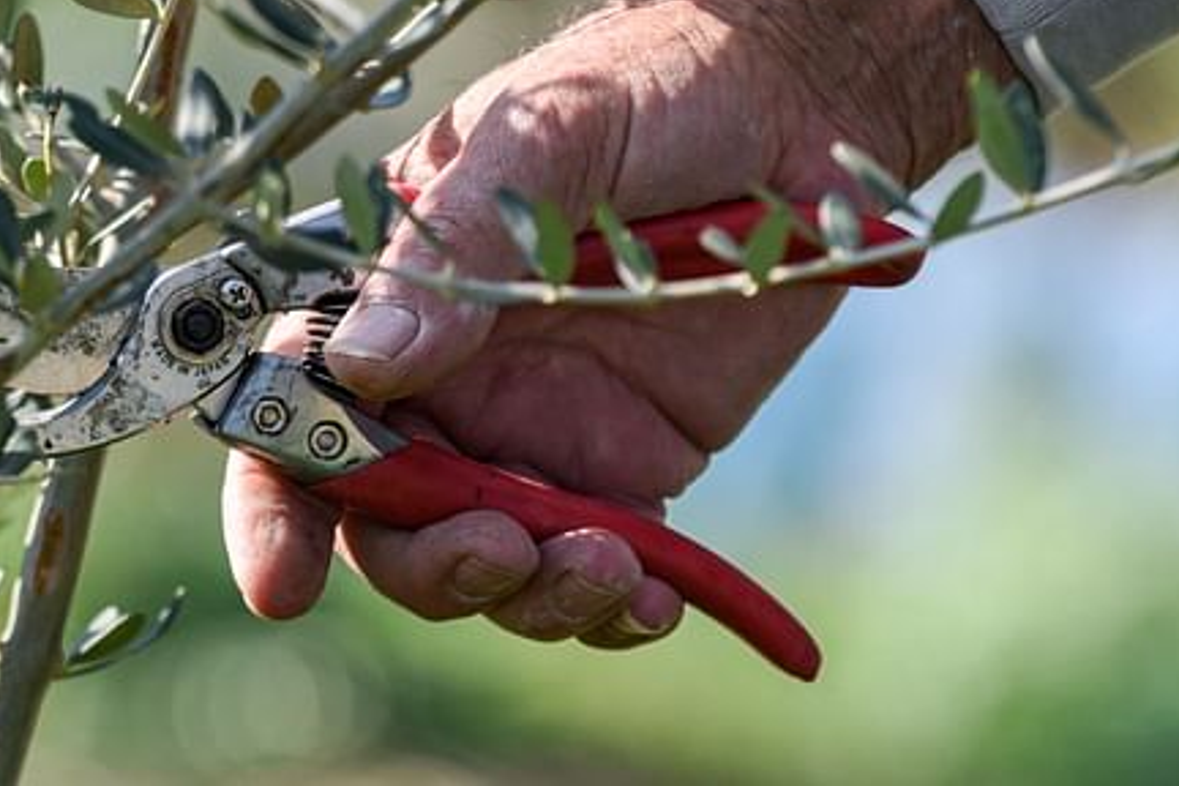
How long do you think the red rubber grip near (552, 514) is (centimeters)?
approx. 11.1 centimetres
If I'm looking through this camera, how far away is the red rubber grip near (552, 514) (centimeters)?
approx. 90.1 centimetres
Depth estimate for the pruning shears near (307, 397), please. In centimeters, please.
approx. 87.6 centimetres
